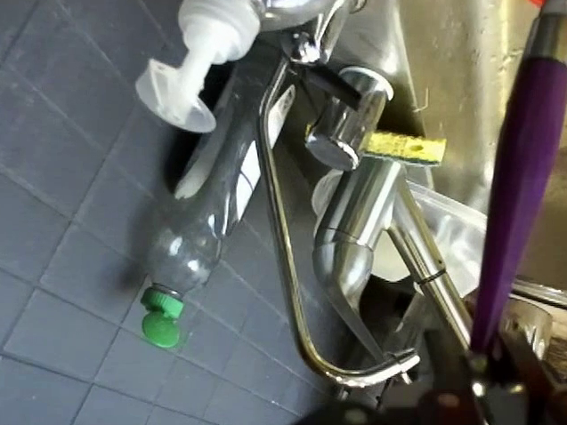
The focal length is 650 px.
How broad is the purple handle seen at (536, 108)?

11 millimetres or so.

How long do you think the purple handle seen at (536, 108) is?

66 millimetres.

